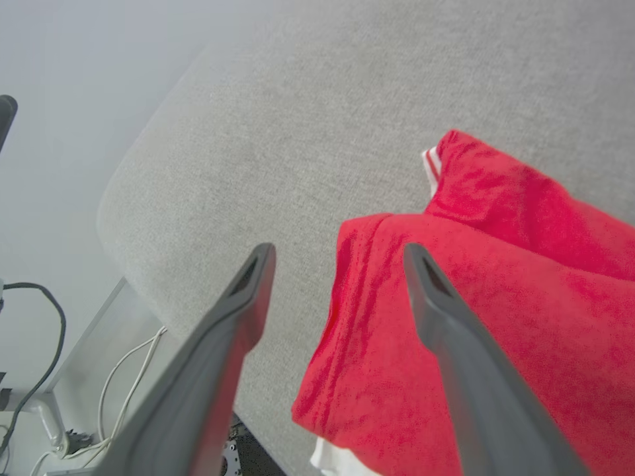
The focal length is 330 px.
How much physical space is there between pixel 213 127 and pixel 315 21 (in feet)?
0.56

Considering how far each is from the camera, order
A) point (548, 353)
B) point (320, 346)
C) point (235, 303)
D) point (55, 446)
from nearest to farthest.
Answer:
point (235, 303), point (548, 353), point (320, 346), point (55, 446)

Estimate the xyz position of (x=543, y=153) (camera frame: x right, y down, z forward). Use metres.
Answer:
(0.126, -0.047, 0.171)

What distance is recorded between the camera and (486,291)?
120 millimetres

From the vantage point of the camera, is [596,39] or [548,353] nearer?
[548,353]

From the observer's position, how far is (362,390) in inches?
5.96

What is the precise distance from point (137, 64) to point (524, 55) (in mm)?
718

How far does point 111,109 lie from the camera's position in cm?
68.2

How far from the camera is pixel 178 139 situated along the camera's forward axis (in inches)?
16.08

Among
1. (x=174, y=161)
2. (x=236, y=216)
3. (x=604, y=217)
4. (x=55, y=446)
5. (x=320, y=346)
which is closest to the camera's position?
(x=604, y=217)

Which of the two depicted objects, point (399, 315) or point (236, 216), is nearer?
point (399, 315)

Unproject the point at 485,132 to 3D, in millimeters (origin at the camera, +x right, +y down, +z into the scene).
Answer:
(105, -66, 195)

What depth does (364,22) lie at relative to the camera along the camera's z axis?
0.32 metres

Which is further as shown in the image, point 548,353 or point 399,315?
point 399,315

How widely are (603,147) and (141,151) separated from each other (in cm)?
50.2

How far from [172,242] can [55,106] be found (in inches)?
21.14

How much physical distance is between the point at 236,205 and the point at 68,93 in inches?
23.14

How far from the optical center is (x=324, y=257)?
22.3cm

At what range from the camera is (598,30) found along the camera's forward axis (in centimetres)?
18.6

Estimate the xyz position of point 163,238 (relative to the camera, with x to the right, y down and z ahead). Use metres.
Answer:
(-0.157, 0.001, 0.339)

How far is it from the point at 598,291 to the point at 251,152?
0.28 metres

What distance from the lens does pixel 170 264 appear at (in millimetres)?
317

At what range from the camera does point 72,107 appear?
645 millimetres
